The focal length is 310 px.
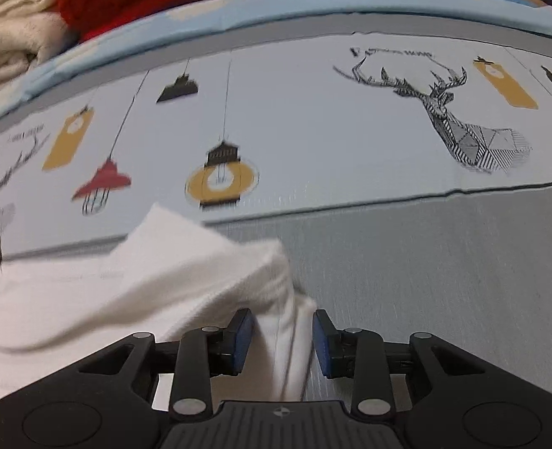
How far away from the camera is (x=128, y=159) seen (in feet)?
1.01

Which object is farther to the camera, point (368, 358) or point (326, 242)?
point (326, 242)

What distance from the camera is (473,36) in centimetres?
41.1

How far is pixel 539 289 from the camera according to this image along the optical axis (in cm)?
17.5

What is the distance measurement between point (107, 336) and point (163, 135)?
0.744ft

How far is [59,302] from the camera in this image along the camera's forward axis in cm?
21.6

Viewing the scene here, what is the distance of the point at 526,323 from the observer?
0.536 feet

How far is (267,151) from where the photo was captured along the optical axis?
0.930 feet

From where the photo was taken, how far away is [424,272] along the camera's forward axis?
0.20 metres

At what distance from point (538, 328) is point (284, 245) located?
0.21 meters

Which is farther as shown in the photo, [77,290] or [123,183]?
[123,183]

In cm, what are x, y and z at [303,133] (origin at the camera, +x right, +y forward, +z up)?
(2.6, 29.2, 8.7)

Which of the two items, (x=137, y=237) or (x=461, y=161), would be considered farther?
(x=461, y=161)

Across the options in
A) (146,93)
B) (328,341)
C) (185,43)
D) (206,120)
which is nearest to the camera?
(328,341)

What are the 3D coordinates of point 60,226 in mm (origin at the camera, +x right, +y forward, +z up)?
(-224, 271, 2)

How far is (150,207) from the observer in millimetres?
265

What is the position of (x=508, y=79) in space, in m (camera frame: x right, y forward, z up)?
(0.336, 0.329, 0.219)

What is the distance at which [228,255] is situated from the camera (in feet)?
0.56

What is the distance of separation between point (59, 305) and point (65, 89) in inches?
19.09

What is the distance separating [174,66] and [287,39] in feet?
0.58

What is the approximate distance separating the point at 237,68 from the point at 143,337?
38.6 cm

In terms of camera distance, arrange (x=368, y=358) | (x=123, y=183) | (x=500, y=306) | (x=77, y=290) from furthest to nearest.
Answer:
(x=123, y=183) > (x=77, y=290) > (x=500, y=306) > (x=368, y=358)

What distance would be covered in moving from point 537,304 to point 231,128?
12.66 inches
